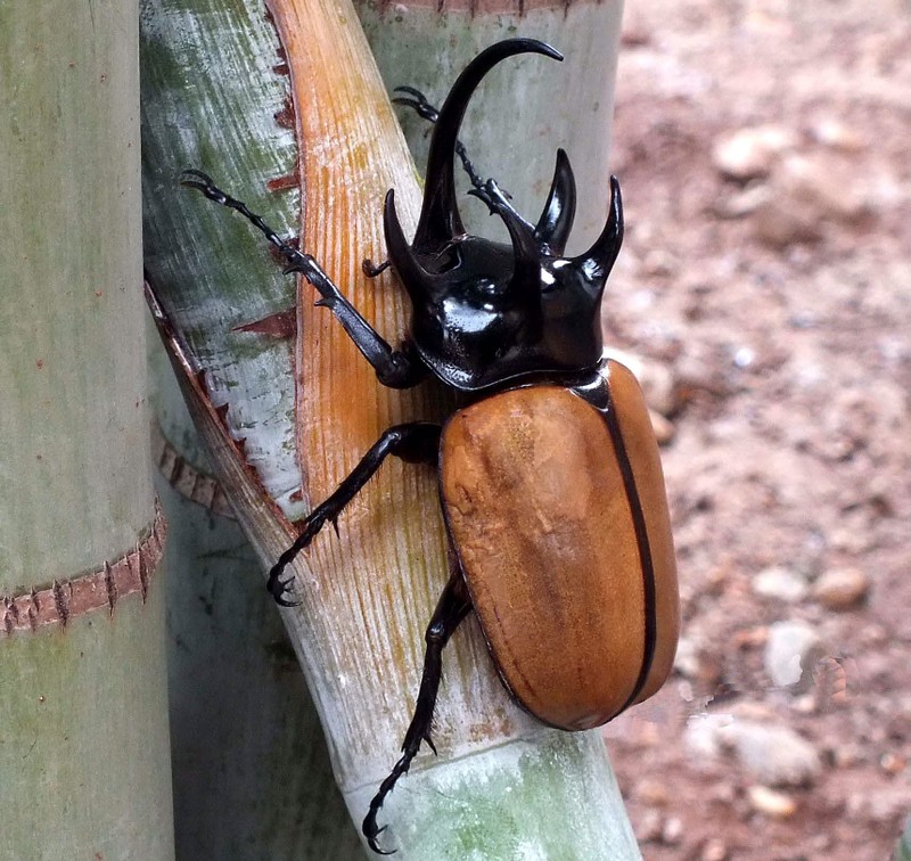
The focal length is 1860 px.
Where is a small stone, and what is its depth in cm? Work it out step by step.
Position in the image: (772, 753)
Edge pixels: (719, 729), (818, 773)
Size in the image = √((818 - 719)² + (773 - 729)²) = 108 px
Actual size ≈ 2.5 cm
Distance from the camera = focal length · actual size / size in the image = 1860 · 2.5 / 108 = 43.1 cm
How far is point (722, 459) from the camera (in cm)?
53.9
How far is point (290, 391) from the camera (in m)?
0.221
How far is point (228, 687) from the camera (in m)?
0.274
